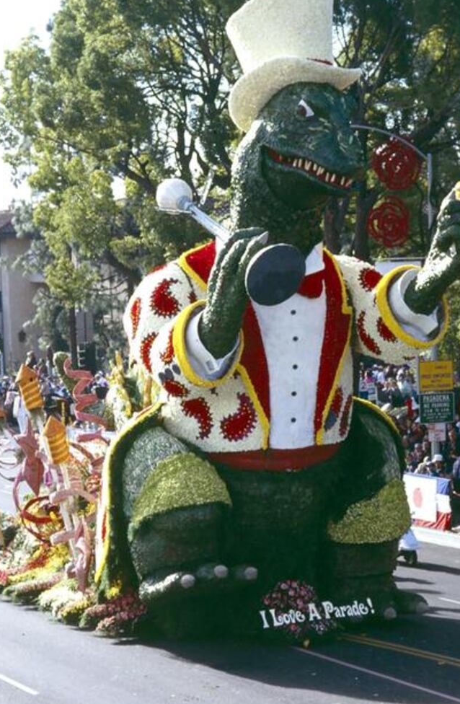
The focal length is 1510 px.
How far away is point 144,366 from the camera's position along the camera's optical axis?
15113 mm

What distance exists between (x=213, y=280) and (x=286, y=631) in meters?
3.74

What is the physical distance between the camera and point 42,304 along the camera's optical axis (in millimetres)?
57245

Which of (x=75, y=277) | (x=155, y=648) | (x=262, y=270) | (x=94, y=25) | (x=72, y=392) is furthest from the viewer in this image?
(x=75, y=277)

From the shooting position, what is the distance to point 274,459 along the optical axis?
14.9m

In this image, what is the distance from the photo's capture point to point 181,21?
32.9m

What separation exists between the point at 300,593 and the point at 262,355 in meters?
2.44

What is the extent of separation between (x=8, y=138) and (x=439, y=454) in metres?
19.4

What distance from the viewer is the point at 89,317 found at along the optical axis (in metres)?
59.2

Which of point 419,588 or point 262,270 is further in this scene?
point 419,588

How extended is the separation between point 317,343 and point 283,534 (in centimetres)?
193

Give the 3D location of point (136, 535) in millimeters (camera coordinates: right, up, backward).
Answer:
(-908, -1785, -14710)

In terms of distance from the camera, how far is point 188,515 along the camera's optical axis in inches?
566

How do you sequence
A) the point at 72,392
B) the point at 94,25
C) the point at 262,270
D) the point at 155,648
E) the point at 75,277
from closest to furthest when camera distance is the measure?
the point at 262,270 < the point at 155,648 < the point at 72,392 < the point at 94,25 < the point at 75,277

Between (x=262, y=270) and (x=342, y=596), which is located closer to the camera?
(x=262, y=270)

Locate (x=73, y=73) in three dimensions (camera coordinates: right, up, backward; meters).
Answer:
(-3.67, 6.54, -35.47)

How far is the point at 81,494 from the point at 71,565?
2.59 feet

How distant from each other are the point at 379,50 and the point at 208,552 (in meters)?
19.4

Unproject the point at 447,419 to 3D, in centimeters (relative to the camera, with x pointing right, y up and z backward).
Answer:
(364, -113, -2528)

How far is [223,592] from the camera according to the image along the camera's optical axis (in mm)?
14699

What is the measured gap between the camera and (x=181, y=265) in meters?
15.2

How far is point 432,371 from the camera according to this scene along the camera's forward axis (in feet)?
83.5

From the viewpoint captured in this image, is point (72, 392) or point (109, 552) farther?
point (72, 392)
